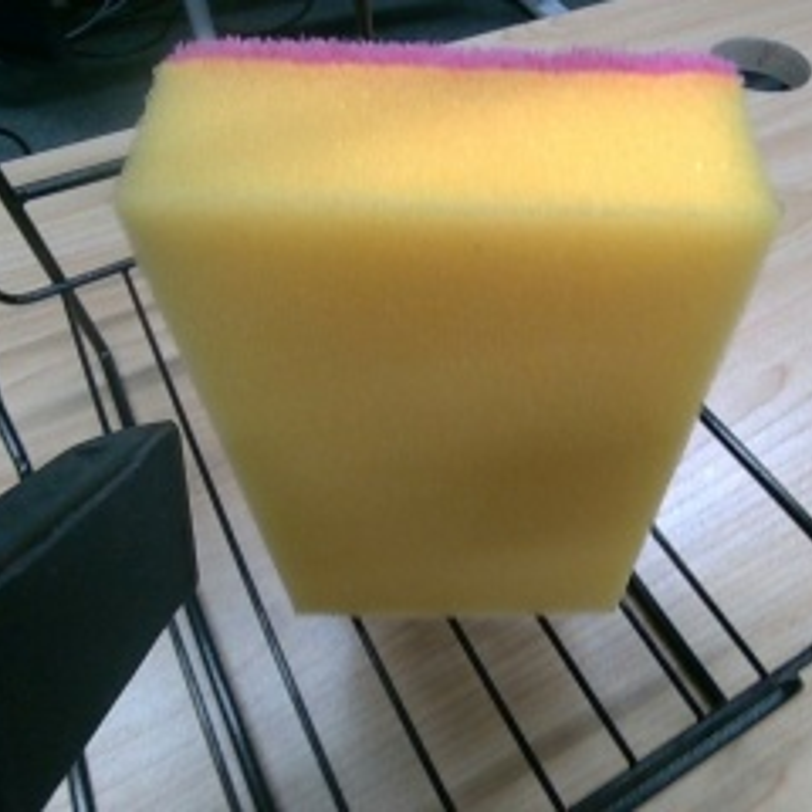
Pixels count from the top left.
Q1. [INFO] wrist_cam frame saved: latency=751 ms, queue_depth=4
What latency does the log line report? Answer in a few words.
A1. 751 ms

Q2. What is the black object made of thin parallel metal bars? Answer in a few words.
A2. a wire rack

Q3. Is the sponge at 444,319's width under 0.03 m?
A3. No.

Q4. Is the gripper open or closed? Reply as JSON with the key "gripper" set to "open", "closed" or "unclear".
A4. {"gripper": "unclear"}

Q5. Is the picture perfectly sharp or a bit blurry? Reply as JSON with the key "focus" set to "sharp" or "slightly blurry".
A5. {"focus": "slightly blurry"}

